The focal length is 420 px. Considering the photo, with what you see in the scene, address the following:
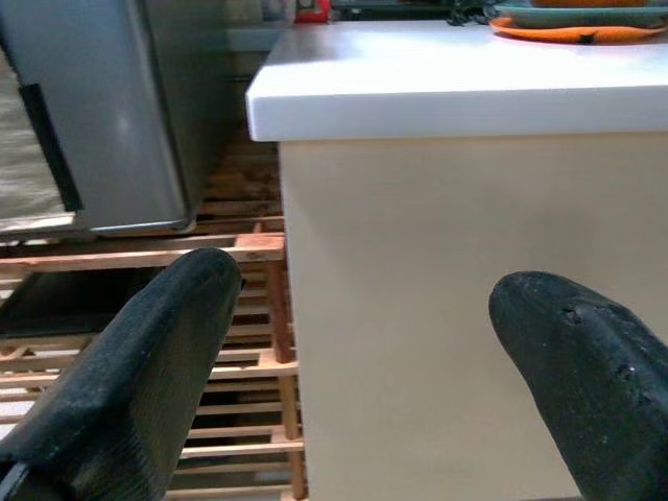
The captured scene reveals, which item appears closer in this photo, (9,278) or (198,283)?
(198,283)

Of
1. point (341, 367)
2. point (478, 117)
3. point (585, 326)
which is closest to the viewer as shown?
point (585, 326)

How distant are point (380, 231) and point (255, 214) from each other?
0.178 metres

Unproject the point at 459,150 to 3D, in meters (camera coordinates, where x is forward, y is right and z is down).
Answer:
(0.352, 0.104, -0.079)

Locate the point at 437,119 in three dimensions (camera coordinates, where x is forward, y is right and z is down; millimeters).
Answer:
(328, 80, -98)

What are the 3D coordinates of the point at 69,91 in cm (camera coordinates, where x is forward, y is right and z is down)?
(37.0, -23.3, -13.6)

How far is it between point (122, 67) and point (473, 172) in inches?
12.56

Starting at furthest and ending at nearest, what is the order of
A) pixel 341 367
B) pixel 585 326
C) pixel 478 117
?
pixel 341 367, pixel 478 117, pixel 585 326

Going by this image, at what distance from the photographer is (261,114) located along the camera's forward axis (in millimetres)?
326

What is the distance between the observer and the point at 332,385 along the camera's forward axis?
517mm

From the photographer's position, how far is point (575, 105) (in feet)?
1.067

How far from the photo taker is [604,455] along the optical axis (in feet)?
0.220

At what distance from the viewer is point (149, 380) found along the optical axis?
0.202 feet

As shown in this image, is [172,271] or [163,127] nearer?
[172,271]

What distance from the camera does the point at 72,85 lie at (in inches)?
14.47

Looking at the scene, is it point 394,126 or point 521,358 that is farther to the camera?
point 394,126

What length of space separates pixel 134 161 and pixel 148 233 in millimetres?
81

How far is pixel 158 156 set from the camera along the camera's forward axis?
41.2 centimetres

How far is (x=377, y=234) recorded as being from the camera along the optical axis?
15.66 inches

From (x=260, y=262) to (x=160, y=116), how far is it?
17.4cm

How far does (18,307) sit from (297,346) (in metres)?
0.424

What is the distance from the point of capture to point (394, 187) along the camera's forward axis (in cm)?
37.1
